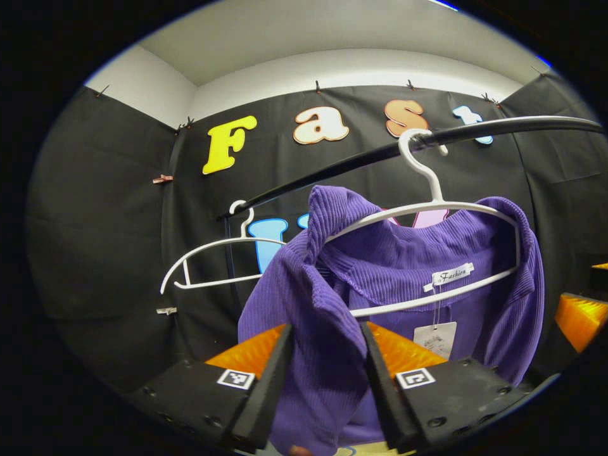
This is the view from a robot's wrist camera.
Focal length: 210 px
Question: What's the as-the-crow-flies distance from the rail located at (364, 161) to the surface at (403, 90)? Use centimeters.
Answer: 92.4

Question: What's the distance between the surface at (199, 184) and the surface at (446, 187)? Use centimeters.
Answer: 104.3

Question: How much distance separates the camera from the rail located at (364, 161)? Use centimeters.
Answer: 22.3

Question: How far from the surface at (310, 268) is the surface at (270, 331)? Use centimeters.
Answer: 6.0

